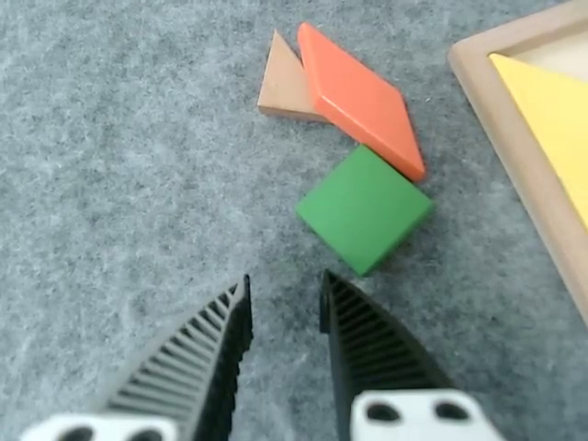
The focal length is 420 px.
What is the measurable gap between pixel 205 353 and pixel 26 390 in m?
0.10

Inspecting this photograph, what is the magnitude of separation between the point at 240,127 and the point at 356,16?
61mm

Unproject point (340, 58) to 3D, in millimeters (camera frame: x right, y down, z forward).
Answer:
(20, -57, 151)

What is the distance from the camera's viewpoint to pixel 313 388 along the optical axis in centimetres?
14.1

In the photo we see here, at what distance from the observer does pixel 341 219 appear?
136mm

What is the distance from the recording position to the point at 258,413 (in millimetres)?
141

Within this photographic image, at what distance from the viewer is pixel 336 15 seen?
16.4 centimetres

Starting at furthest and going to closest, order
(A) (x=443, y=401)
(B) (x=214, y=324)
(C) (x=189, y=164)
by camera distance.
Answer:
(C) (x=189, y=164), (B) (x=214, y=324), (A) (x=443, y=401)

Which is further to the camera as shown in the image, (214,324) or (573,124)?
(573,124)

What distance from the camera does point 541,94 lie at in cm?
14.1

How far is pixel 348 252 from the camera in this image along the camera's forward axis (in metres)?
0.14

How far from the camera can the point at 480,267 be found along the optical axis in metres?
0.14

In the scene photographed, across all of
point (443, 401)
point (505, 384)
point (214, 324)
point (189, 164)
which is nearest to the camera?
point (443, 401)

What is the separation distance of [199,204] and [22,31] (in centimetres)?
12.3

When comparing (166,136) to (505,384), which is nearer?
(505,384)

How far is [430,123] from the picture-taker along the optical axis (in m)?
0.15

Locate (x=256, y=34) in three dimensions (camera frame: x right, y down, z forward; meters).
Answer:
(-0.011, -0.073, 0.169)

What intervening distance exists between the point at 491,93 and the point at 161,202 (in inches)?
4.93

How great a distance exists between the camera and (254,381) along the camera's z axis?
0.14m

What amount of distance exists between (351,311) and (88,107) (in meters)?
0.14

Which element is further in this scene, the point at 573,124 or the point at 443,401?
the point at 573,124

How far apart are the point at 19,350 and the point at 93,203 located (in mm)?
60

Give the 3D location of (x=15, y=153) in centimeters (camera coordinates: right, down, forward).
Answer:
(-11.2, -2.6, 17.4)
